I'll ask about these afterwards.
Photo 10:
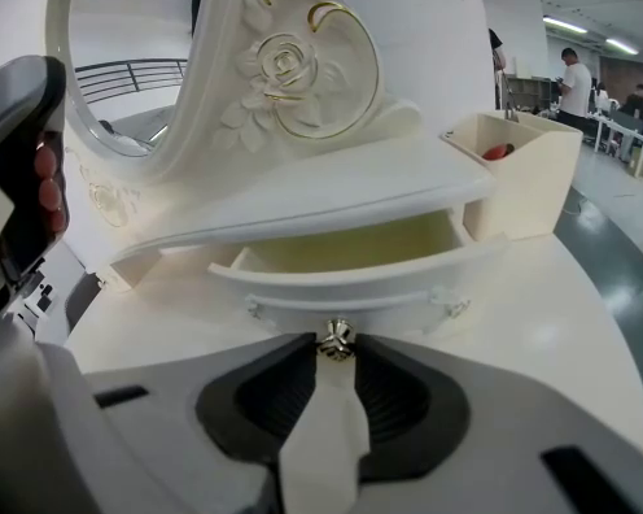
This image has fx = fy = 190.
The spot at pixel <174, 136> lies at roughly 203 mm from the camera.
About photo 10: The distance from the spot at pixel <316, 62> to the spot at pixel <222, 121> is 129 mm.
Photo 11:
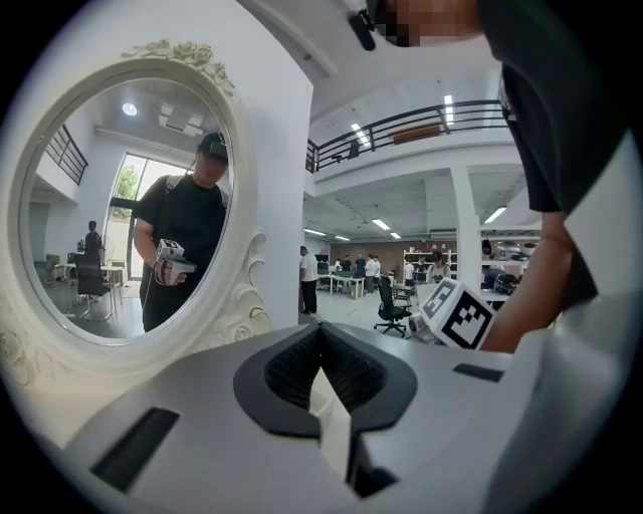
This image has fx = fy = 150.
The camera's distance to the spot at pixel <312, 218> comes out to 4458 mm.
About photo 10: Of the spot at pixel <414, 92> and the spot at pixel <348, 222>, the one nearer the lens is the spot at pixel <348, 222>.
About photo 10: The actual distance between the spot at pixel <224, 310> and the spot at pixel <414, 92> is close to 321 mm.
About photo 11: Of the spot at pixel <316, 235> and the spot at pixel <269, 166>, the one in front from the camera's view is the spot at pixel <269, 166>.
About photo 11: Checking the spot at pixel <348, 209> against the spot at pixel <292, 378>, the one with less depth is the spot at pixel <292, 378>.
